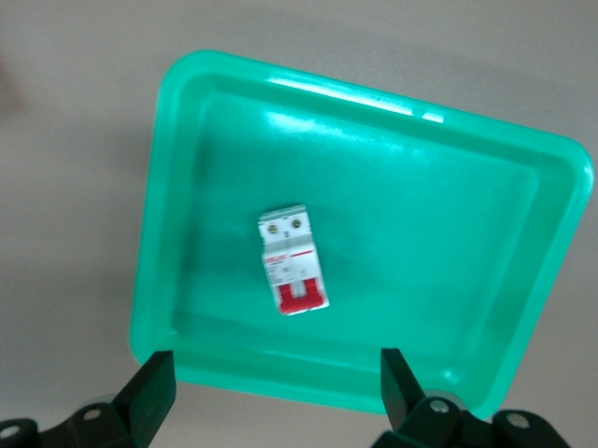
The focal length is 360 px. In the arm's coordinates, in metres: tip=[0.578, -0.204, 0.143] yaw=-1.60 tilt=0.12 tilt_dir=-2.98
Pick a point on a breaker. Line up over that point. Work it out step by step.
Breaker: pixel (292, 260)
Where the gripper would land: (281, 278)
Gap right in the image ≈ 0.009 m
Gap up in the image ≈ 0.012 m
Image right, in the arm's axes = (cos(yaw), sin(yaw)) = (cos(-1.60), sin(-1.60)) = (-0.029, -1.000)
Image up, in the arm's axes = (-sin(yaw), cos(yaw)) = (1.000, -0.029)
Move = gap right * image right + gap up * image up = 0.009 * (-0.029, -1.000) + 0.012 * (1.000, -0.029) = (0.012, -0.009) m
Target = tip + move = (0.578, -0.204) + (0.012, -0.009) = (0.590, -0.213) m
Distance to move = sqrt(0.012^2 + (-0.009)^2) = 0.015 m
Already lined up (within 0.02 m)? 0.015 < 0.02, so yes
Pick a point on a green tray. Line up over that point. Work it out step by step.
Green tray: pixel (168, 308)
Where the gripper would land: (281, 278)
Gap right in the image ≈ -0.103 m
Gap up in the image ≈ -0.049 m
Image right, in the arm's axes = (cos(yaw), sin(yaw)) = (cos(-1.60), sin(-1.60)) = (-0.029, -1.000)
Image up, in the arm's axes = (-sin(yaw), cos(yaw)) = (1.000, -0.029)
Move = gap right * image right + gap up * image up = -0.103 * (-0.029, -1.000) + (-0.049) * (1.000, -0.029) = (-0.046, 0.104) m
Target = tip + move = (0.578, -0.204) + (-0.046, 0.104) = (0.532, -0.100) m
Distance to move = sqrt((-0.046)^2 + 0.104^2) = 0.114 m
Already lined up (within 0.02 m)? 0.114 >= 0.02, so no
